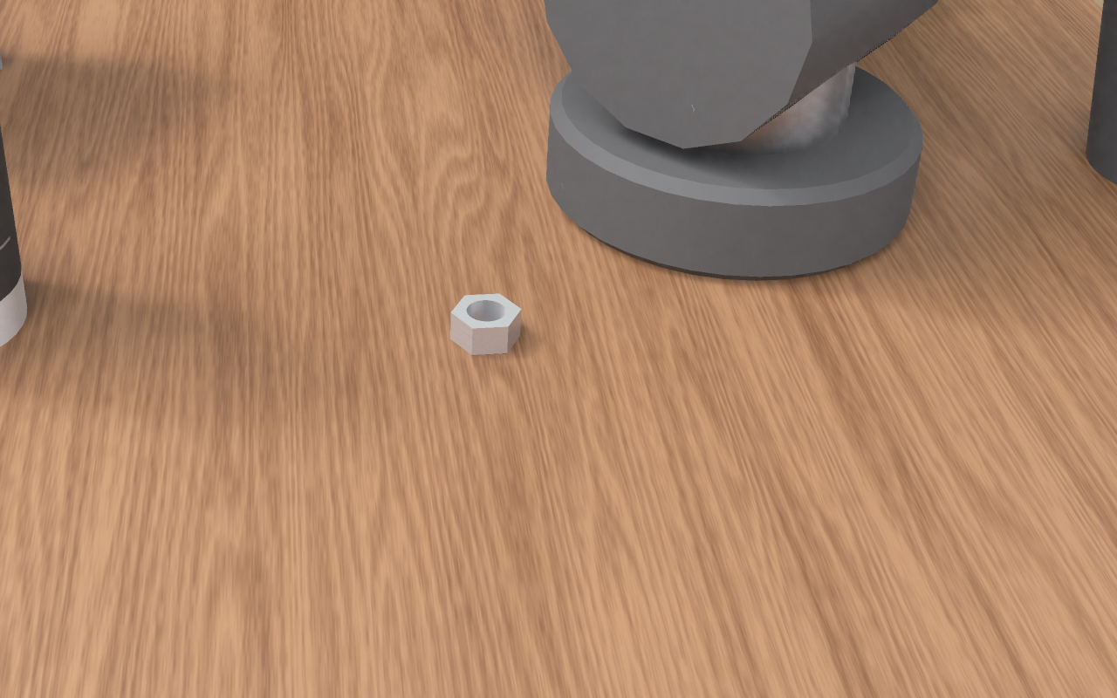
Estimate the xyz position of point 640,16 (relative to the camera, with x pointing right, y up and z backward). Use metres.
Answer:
(0.026, 0.107, -0.532)

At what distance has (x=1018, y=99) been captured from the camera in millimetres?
693

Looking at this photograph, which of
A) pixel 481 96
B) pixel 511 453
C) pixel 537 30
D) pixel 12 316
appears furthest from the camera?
pixel 537 30

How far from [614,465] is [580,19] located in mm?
161

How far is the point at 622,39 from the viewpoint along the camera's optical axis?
21.26 inches

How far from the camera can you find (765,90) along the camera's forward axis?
0.516 meters

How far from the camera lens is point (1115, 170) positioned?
630 millimetres

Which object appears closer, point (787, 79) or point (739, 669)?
point (739, 669)

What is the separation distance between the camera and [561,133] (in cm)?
57.4

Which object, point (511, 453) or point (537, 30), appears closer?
point (511, 453)

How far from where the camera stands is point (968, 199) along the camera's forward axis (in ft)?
2.023

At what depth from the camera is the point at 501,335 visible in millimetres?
511

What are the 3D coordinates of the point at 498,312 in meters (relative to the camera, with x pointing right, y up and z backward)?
(-0.019, 0.011, -0.522)

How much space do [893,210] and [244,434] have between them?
23.7 cm

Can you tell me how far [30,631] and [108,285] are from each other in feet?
0.525

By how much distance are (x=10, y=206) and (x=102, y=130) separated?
0.446 ft

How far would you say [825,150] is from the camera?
0.566 m

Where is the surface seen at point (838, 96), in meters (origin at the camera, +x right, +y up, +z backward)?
(0.095, 0.086, -0.564)

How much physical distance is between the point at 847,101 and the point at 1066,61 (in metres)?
0.197

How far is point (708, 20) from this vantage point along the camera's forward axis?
0.517 metres

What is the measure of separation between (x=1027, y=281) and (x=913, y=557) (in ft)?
0.530

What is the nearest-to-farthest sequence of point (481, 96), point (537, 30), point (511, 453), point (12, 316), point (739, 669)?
point (739, 669) → point (511, 453) → point (12, 316) → point (481, 96) → point (537, 30)
